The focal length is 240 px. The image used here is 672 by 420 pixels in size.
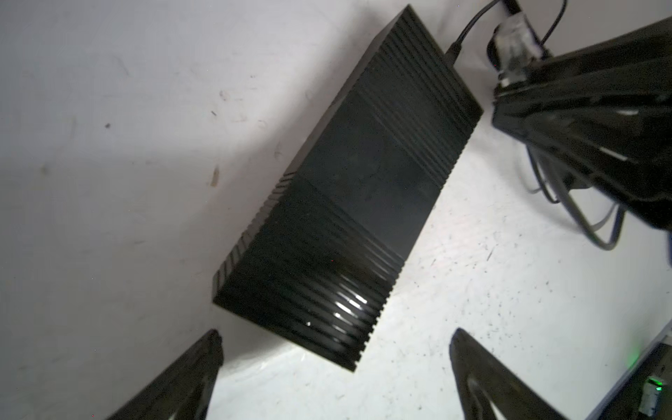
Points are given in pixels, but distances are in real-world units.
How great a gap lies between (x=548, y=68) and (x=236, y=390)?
189mm

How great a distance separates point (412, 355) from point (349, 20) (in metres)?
0.185

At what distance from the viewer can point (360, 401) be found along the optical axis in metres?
0.134

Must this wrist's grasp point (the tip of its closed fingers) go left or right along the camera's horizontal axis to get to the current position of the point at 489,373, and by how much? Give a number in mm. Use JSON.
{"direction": "right", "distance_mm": 48}

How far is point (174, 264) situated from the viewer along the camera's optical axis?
0.095 metres

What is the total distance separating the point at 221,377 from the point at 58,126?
0.108 metres

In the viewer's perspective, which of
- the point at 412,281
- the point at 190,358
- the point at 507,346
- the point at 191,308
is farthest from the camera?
the point at 507,346

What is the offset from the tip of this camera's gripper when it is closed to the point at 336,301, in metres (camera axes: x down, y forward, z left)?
(-0.013, 0.003, -0.002)

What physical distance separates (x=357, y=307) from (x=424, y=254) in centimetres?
6.8

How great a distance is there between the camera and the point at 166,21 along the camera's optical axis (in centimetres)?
9.1

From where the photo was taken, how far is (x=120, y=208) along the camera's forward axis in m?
0.088

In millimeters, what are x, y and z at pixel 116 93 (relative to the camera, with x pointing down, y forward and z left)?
(-38, 86, 80)

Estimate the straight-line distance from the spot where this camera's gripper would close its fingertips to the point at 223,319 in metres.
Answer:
0.049

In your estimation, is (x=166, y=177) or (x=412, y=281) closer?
(x=166, y=177)

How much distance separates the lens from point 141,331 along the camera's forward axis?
0.091 metres

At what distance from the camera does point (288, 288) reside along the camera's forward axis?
3.53 inches

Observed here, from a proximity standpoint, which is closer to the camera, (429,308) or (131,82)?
(131,82)

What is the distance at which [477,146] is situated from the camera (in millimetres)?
167

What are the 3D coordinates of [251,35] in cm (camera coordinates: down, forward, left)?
(-7.0, 10.4, 3.7)

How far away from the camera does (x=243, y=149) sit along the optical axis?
0.341 feet

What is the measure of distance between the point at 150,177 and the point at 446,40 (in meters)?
0.179

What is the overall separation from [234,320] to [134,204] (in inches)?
2.35

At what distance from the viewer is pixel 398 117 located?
10.7 centimetres

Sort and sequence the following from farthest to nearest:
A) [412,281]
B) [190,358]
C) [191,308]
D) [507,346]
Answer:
[507,346] > [412,281] > [191,308] > [190,358]

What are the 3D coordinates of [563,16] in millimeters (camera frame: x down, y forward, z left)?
(-156, 208, -203)

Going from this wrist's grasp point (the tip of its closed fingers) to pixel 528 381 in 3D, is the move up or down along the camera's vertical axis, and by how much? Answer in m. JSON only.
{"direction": "down", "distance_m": 0.091}

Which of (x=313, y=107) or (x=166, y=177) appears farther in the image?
(x=313, y=107)
